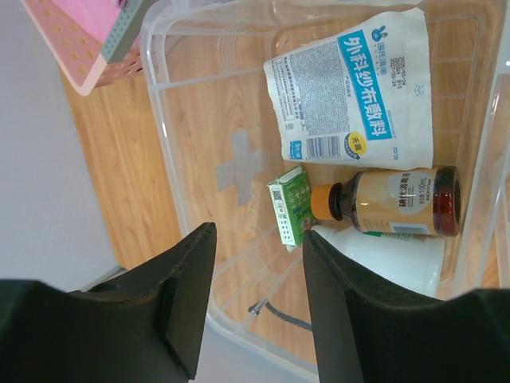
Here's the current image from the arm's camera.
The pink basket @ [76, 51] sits 29.6 centimeters from the camera.
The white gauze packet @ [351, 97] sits 21.3 centimeters from the camera.
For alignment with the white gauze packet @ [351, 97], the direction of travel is right.
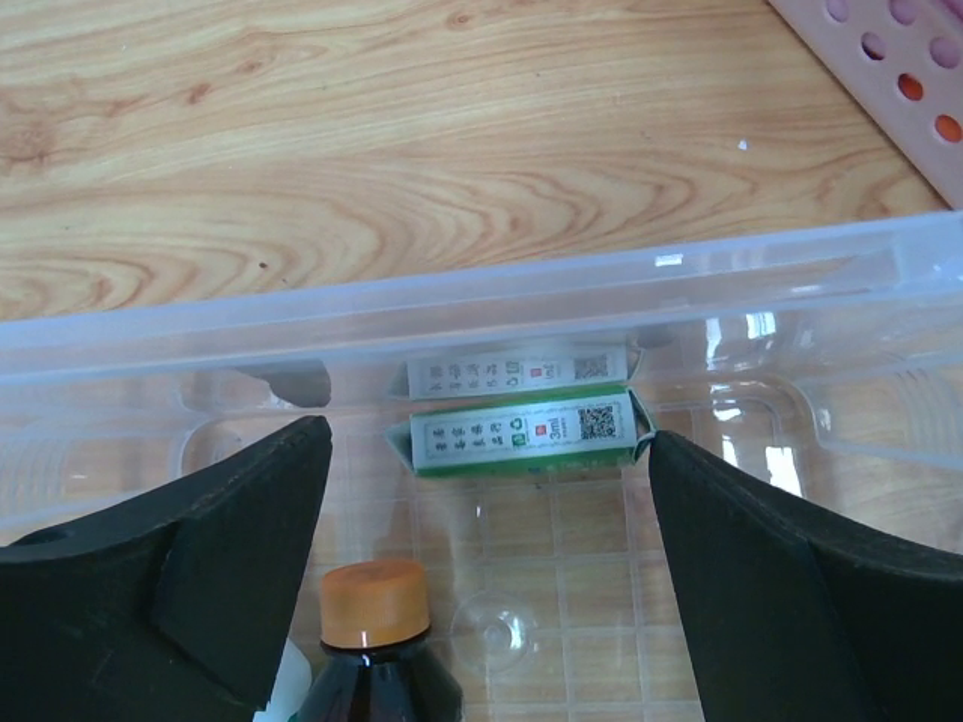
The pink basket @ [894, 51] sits 15.0 centimeters from the camera.
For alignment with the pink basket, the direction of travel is right.
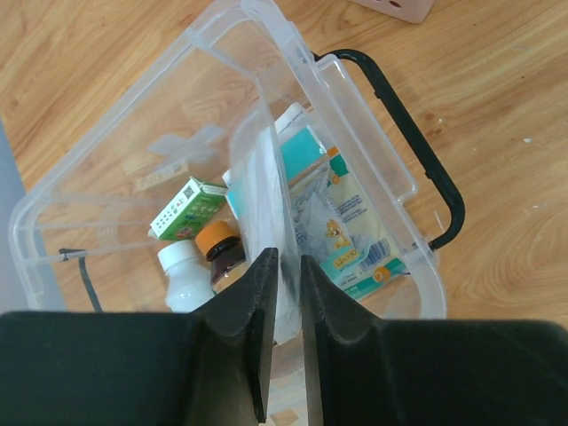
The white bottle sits 26.1 centimeters from the camera.
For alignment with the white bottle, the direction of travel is left.
